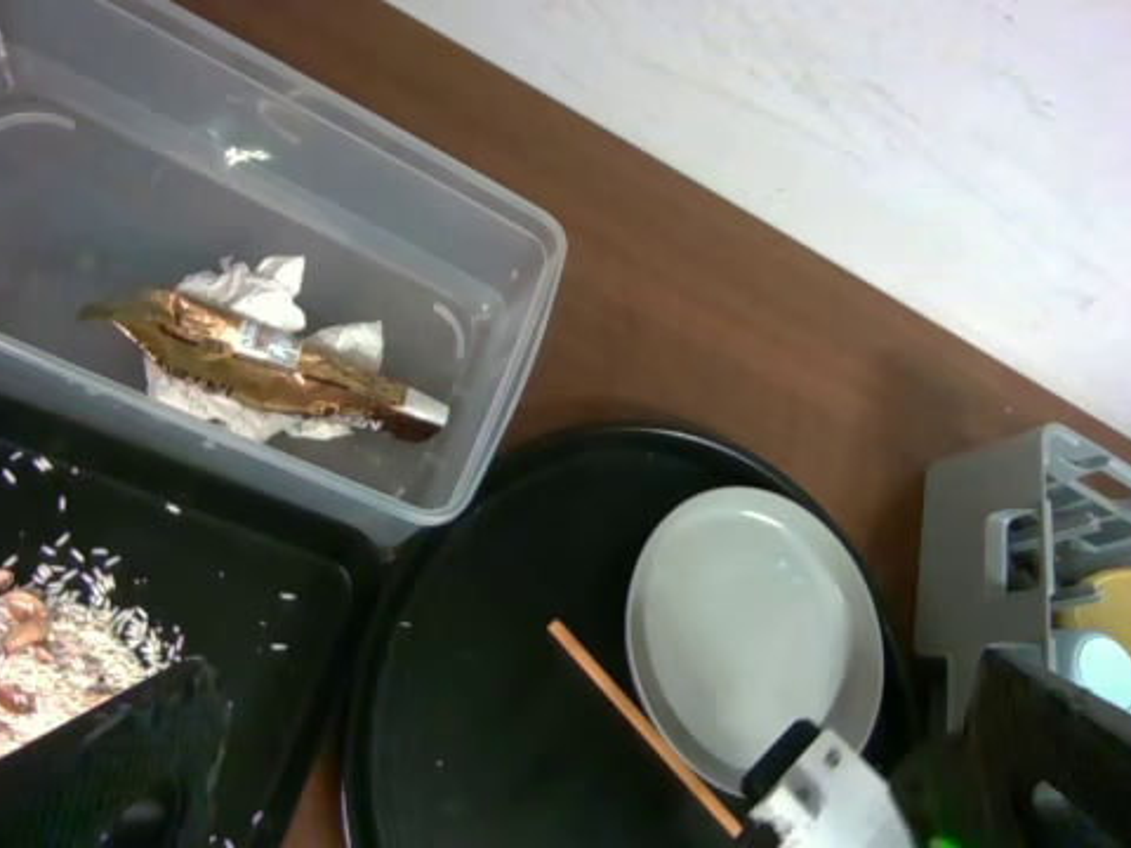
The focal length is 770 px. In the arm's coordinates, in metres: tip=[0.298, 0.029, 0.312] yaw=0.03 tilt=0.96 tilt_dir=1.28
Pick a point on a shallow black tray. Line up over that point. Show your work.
Shallow black tray: pixel (495, 757)
Going straight down, the gripper lands at: (321, 752)
Error right in the picture ~ 0.090 m
Error up in the picture ~ -0.001 m
Picture right, in the arm's axes = (cos(yaw), sin(yaw)) = (cos(0.03), sin(0.03)) = (1.000, 0.030)
Picture up, in the arm's axes = (-sin(yaw), cos(yaw)) = (-0.030, 1.000)
Move = error right * picture right + error up * picture up = 0.090 * (1.000, 0.030) + (-0.001) * (-0.030, 1.000) = (0.090, 0.002) m
Target = tip + move = (0.298, 0.029) + (0.090, 0.002) = (0.388, 0.031) m
Distance to move = sqrt(0.090**2 + 0.002**2) = 0.090 m
Lined up before the move (within 0.02 m)? 0.090 >= 0.02, so no
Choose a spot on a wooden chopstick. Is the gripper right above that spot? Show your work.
Wooden chopstick: pixel (559, 632)
Going straight down, the gripper lands at: (321, 752)
Error right in the picture ~ 0.119 m
Error up in the picture ~ 0.065 m
Picture right, in the arm's axes = (cos(yaw), sin(yaw)) = (cos(0.03), sin(0.03)) = (1.000, 0.030)
Picture up, in the arm's axes = (-sin(yaw), cos(yaw)) = (-0.030, 1.000)
Move = error right * picture right + error up * picture up = 0.119 * (1.000, 0.030) + 0.065 * (-0.030, 1.000) = (0.117, 0.069) m
Target = tip + move = (0.298, 0.029) + (0.117, 0.069) = (0.415, 0.098) m
Distance to move = sqrt(0.117**2 + 0.069**2) = 0.136 m
Lined up (within 0.02 m)? 0.136 >= 0.02, so no
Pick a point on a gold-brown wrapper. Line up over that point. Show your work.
Gold-brown wrapper: pixel (217, 349)
Going straight down, the gripper lands at: (321, 752)
Error right in the picture ~ -0.080 m
Error up in the picture ~ 0.174 m
Picture right, in the arm's axes = (cos(yaw), sin(yaw)) = (cos(0.03), sin(0.03)) = (1.000, 0.030)
Picture up, in the arm's axes = (-sin(yaw), cos(yaw)) = (-0.030, 1.000)
Move = error right * picture right + error up * picture up = -0.080 * (1.000, 0.030) + 0.174 * (-0.030, 1.000) = (-0.085, 0.172) m
Target = tip + move = (0.298, 0.029) + (-0.085, 0.172) = (0.213, 0.201) m
Distance to move = sqrt((-0.085)**2 + 0.172**2) = 0.192 m
Lined up before the move (within 0.02 m)? 0.192 >= 0.02, so no
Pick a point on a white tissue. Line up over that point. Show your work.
White tissue: pixel (255, 293)
Going straight down, the gripper lands at: (321, 752)
Error right in the picture ~ -0.070 m
Error up in the picture ~ 0.208 m
Picture right, in the arm's axes = (cos(yaw), sin(yaw)) = (cos(0.03), sin(0.03)) = (1.000, 0.030)
Picture up, in the arm's axes = (-sin(yaw), cos(yaw)) = (-0.030, 1.000)
Move = error right * picture right + error up * picture up = -0.070 * (1.000, 0.030) + 0.208 * (-0.030, 1.000) = (-0.076, 0.206) m
Target = tip + move = (0.298, 0.029) + (-0.076, 0.206) = (0.222, 0.235) m
Distance to move = sqrt((-0.076)**2 + 0.206**2) = 0.220 m
Lined up before the move (within 0.02 m)? 0.220 >= 0.02, so no
